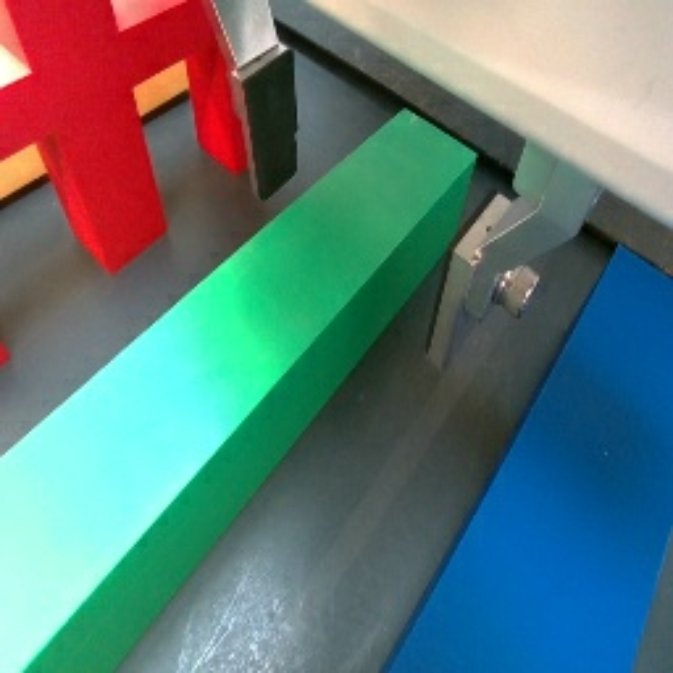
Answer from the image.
[request] Compute the norm of the vector from the spot at pixel 287,293 to the spot at pixel 32,471. (Unit: m)
[reply] 0.074 m
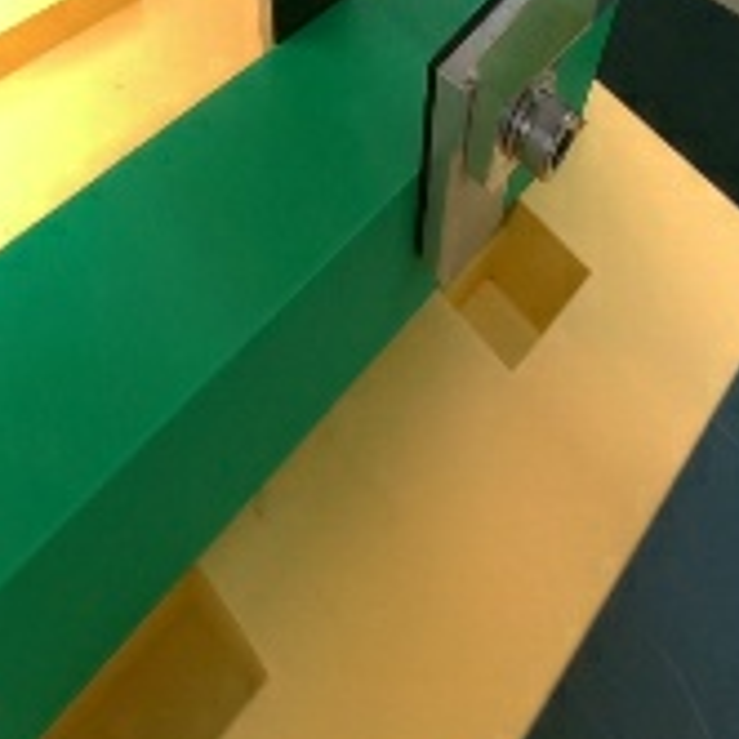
[request] Compute the norm of the vector from the spot at pixel 474,523 to the spot at pixel 469,211. (Unit: m)
[reply] 0.045 m
